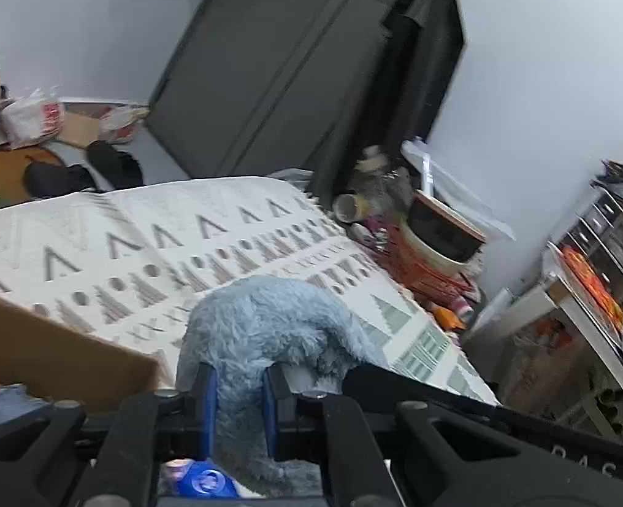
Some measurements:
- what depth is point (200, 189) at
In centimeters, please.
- The camera is 65.9 centimeters from point (200, 189).
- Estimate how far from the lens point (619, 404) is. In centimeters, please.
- Maybe 90.1 centimeters.
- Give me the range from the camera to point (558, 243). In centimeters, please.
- Somewhere near 92.8 centimeters.
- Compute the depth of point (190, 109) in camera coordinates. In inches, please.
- The camera is 62.7 inches from point (190, 109).
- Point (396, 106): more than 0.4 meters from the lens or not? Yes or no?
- Yes
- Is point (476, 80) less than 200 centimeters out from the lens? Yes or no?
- Yes
